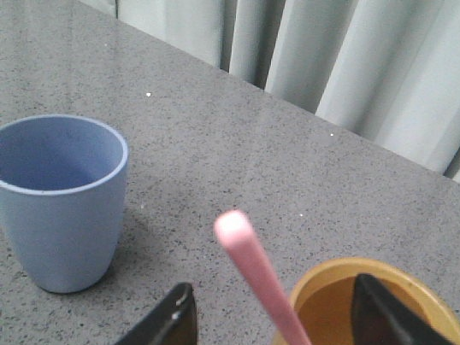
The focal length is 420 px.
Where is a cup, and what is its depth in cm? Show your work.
Location: (63, 162)
Endpoints: (64, 115), (64, 292)
Apparent size = 292 − 115 = 177 px
True size ≈ 11.7 cm
Distance = focal length × true size / apparent size = 420 × 11.7 / 177 = 27.8 cm
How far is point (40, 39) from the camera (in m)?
0.563
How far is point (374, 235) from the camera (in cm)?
41.6
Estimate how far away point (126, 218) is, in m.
0.360
